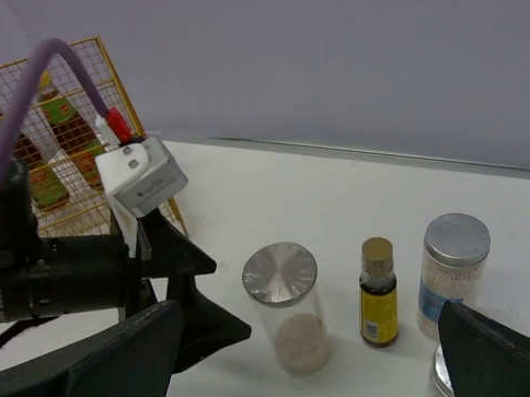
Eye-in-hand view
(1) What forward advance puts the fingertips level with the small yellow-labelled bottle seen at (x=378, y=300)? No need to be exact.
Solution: 0.16 m
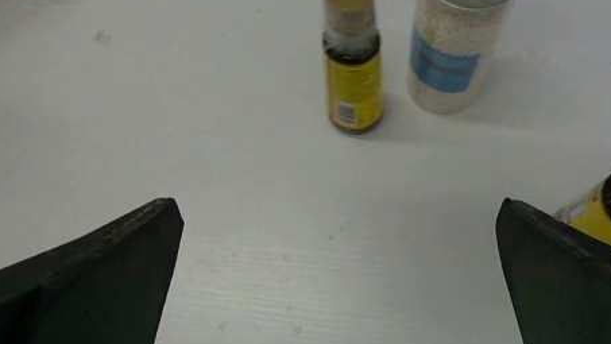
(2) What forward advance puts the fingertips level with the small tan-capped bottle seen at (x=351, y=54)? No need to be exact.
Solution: 0.16 m
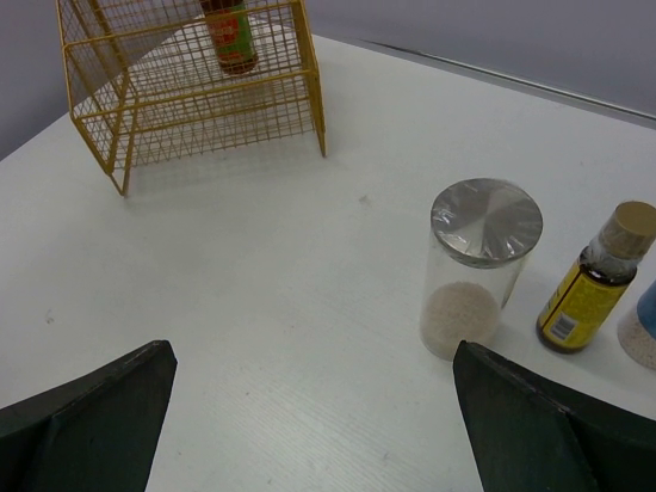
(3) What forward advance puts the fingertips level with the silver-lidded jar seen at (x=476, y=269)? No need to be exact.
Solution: 0.12 m
